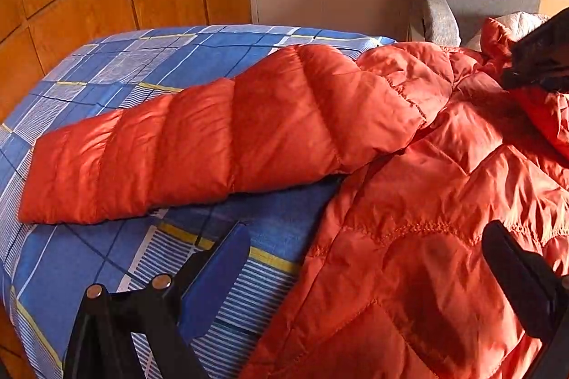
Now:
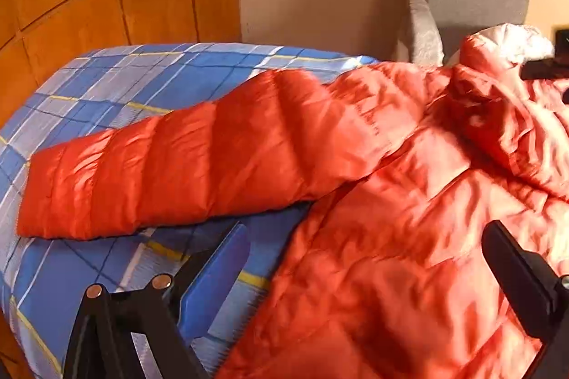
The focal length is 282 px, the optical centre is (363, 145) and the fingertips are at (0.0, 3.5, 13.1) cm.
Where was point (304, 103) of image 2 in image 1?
[333, 74]
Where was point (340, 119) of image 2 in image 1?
[373, 90]
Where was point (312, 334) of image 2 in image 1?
[354, 318]
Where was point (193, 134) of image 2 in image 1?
[211, 109]
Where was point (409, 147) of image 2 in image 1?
[444, 120]
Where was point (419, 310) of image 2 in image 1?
[468, 289]
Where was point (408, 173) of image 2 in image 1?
[446, 146]
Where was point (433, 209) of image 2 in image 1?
[474, 183]
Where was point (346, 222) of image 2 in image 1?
[383, 197]
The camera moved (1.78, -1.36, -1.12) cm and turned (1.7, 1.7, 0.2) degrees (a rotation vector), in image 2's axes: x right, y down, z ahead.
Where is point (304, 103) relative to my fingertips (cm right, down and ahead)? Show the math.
Same point in image 1: (333, 74)
Lens distortion: small
With the camera's turn undone = (333, 74) rotated by (-1.7, -1.7, -0.2) degrees = (325, 83)
Disparity in x = 325 - 304 = 21 px
Pixels from centre = 325 - 363 = -38 px
Depth = (focal length · move right - pixels from centre · move ahead) / disparity = (282 · 1.78 - (-38) · (-1.12)) / 21 = (501.96 - 42.56) / 21 = 459.4 / 21 = 21.9 cm
Right of the camera = (x - centre x) · depth / focal length = (304 - 363) · 21.9 / 282 = -4.6 cm
Down from the camera = (y - centre y) · depth / focal length = (103 - 145) · 21.9 / 282 = -3.3 cm
From the fingertips = (right, down, depth) - fingertips = (-4.6, -3.3, 21.9) - (0.0, 3.5, 13.1) = (-4.6, -6.8, 8.8) cm
If I closed now, would that point be between the fingertips? no
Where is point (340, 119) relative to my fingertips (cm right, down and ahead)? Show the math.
Same point in image 1: (373, 90)
Lens distortion: small
With the camera's turn undone = (373, 90) rotated by (-1.7, -1.7, -0.2) degrees = (364, 99)
Disparity in x = 364 - 340 = 24 px
Pixels from centre = 364 - 363 = 1 px
Depth = (focal length · move right - pixels from centre · move ahead) / disparity = (282 · 1.78 - 1 · (-1.12)) / 24 = (501.96 - (-1.12)) / 24 = 503.08 / 24 = 21.0 cm
Right of the camera = (x - centre x) · depth / focal length = (340 - 363) · 21.0 / 282 = -1.7 cm
Down from the camera = (y - centre y) · depth / focal length = (119 - 145) · 21.0 / 282 = -1.9 cm
From the fingertips = (right, down, depth) - fingertips = (-1.7, -1.9, 21.0) - (0.0, 3.5, 13.1) = (-1.7, -5.4, 7.9) cm
If I closed now, would that point be between the fingertips? no
